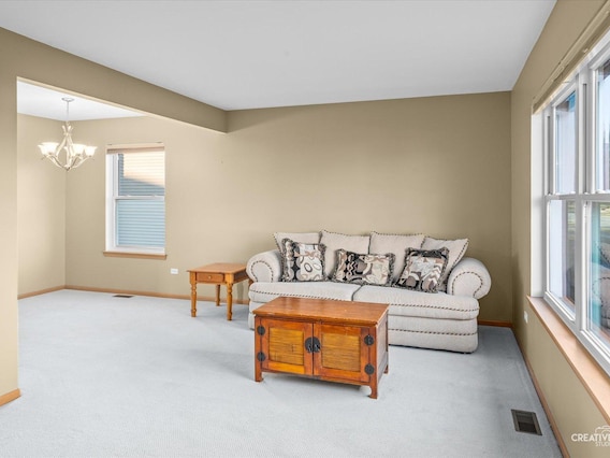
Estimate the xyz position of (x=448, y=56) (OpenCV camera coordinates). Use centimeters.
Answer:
(123, -148, 402)

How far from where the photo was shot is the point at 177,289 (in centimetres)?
675

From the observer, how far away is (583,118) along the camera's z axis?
255 cm

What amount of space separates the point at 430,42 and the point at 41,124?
589 centimetres

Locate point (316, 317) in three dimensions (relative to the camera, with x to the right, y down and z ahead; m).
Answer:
(0.08, 0.63, 3.36)

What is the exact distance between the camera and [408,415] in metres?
3.00

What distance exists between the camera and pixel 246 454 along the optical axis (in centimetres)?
252

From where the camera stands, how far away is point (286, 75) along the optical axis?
464 cm

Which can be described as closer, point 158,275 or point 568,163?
point 568,163

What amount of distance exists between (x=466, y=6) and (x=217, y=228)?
174 inches

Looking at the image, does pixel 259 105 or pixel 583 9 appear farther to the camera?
pixel 259 105

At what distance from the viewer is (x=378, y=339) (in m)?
3.32

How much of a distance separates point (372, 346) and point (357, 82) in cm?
285

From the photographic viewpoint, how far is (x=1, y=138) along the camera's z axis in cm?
330

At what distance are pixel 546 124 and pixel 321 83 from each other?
2.25 meters

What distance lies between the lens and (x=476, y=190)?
5377 mm

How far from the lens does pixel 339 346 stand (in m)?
3.33

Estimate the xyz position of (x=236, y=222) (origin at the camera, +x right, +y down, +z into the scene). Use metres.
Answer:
(-0.93, -0.10, 6.44)

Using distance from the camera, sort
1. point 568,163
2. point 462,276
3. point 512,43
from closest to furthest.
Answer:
1. point 568,163
2. point 512,43
3. point 462,276

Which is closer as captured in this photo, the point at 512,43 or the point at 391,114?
the point at 512,43

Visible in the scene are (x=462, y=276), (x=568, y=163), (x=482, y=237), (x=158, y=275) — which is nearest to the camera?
(x=568, y=163)

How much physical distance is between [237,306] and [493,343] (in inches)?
126

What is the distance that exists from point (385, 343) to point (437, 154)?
2740 millimetres
